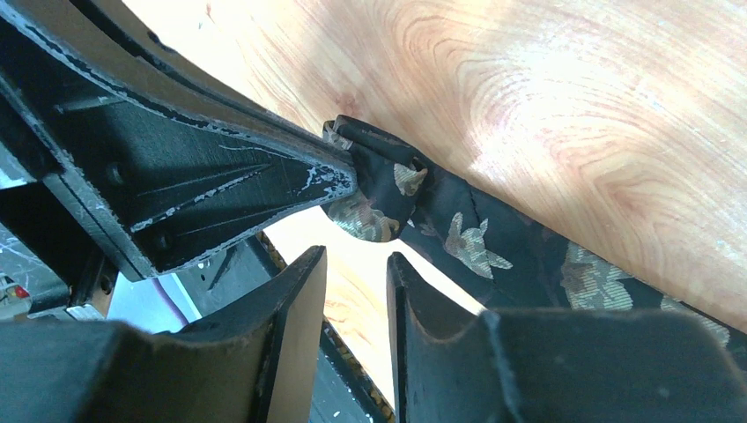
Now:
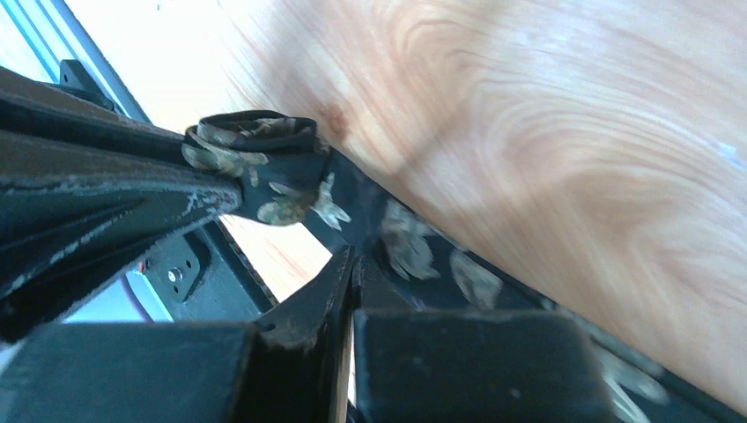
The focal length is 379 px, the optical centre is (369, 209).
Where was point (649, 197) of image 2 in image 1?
[599, 141]
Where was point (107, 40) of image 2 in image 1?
hidden
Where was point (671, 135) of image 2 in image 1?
[610, 89]
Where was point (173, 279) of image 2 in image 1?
[201, 267]
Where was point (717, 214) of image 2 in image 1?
[649, 149]
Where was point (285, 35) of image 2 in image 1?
[307, 39]
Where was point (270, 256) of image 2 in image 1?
[290, 235]
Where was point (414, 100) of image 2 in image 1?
[413, 82]
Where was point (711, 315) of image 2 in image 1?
[654, 235]
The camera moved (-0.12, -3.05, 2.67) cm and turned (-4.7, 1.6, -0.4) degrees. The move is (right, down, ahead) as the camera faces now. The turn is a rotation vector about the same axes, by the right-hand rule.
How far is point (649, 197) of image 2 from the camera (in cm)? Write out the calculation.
Match in image 1: (599, 141)
Lens distortion: small
Corrected for the turn = (599, 141) rotated by (4.7, -1.6, 0.4) degrees = (589, 111)
Disparity in y = 111 - 197 = -86 px
Pixels from centre = 111 - 209 = -98 px
Depth = (focal length * move down - pixels from centre * move ahead) / disparity = (379 * (-3.05) - (-98) * 2.67) / (-86) = (-1155.95 - (-261.66)) / (-86) = -894.29 / (-86) = 10.4 cm
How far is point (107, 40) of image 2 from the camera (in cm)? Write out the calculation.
Match in image 1: hidden, so can't triangulate
Depth by eye: about 25.7 cm
